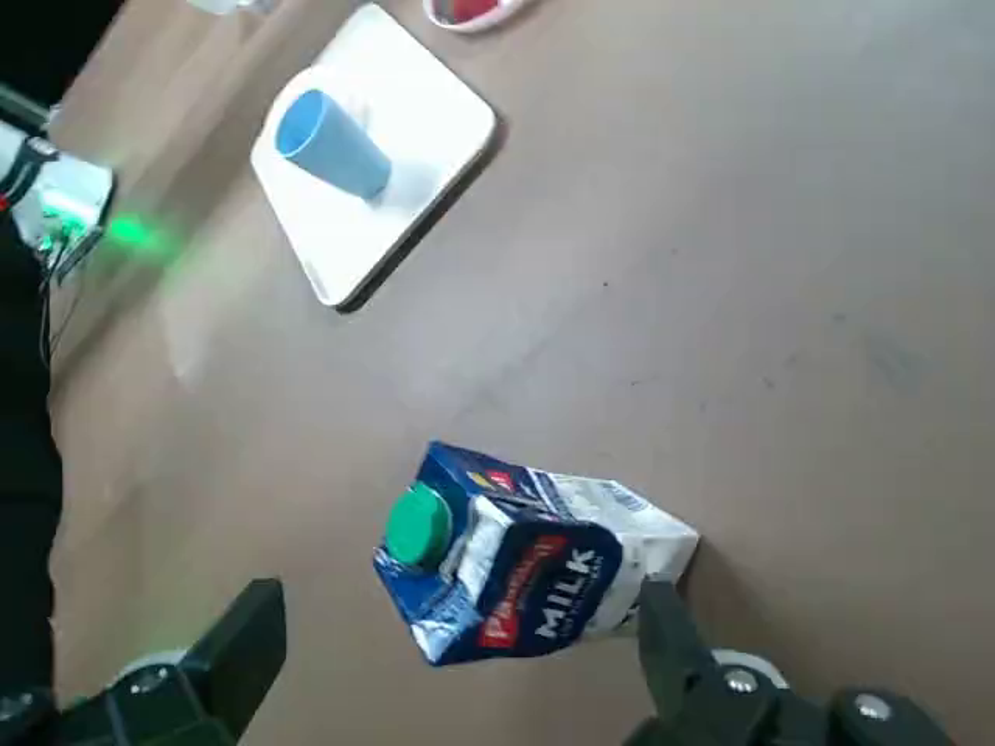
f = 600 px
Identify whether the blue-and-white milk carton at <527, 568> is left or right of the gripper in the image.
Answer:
right
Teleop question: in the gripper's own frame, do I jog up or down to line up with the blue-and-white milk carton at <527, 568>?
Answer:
down
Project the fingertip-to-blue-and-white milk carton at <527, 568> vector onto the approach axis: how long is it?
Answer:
8.3 cm
